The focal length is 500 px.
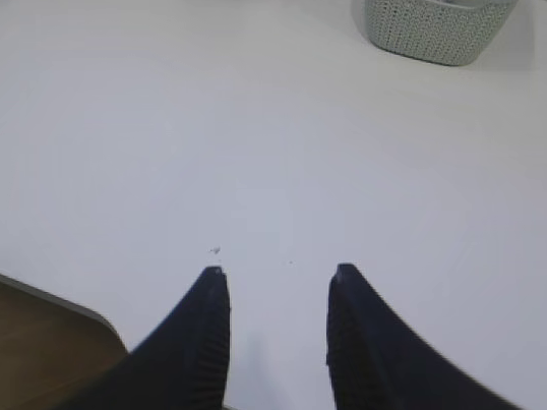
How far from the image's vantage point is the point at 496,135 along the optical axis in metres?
0.473

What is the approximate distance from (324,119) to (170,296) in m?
0.219

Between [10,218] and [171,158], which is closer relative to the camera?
[10,218]

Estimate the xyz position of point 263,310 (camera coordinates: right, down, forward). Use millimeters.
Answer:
(-7, 74, 355)

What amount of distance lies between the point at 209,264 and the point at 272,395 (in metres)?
0.102

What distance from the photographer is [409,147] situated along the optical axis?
456 millimetres

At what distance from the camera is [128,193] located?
0.404m

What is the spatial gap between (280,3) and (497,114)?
0.273 meters

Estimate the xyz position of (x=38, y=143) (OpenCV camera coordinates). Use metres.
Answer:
(-0.200, -0.052, 0.427)

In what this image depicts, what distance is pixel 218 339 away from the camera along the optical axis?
99 mm

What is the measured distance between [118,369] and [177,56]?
0.468 m

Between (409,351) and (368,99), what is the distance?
1.426 feet

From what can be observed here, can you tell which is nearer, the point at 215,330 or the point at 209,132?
the point at 215,330

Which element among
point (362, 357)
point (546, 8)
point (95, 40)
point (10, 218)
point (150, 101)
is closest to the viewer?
point (362, 357)

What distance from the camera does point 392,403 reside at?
68 mm

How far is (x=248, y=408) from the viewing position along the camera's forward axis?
0.319 metres

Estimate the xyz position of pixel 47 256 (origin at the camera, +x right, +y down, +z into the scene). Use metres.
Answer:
(-0.163, 0.037, 0.368)

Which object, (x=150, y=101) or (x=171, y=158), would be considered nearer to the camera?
(x=171, y=158)

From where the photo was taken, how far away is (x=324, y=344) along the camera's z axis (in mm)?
345

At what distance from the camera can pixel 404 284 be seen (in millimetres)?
374

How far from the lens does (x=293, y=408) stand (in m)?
0.321

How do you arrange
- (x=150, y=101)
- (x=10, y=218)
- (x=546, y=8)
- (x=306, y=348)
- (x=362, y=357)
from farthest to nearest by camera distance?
(x=546, y=8), (x=150, y=101), (x=10, y=218), (x=306, y=348), (x=362, y=357)

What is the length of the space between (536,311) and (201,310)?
34.7cm
